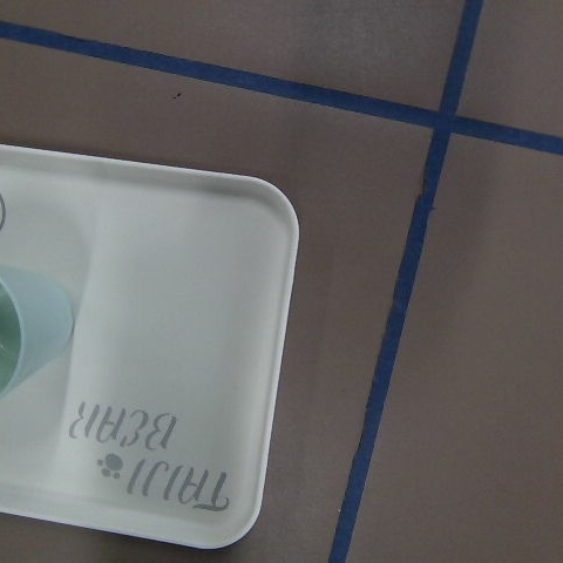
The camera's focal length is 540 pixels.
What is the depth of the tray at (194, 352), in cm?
33.0
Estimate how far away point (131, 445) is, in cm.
33.3
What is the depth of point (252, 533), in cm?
33.1
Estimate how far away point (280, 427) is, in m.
0.328
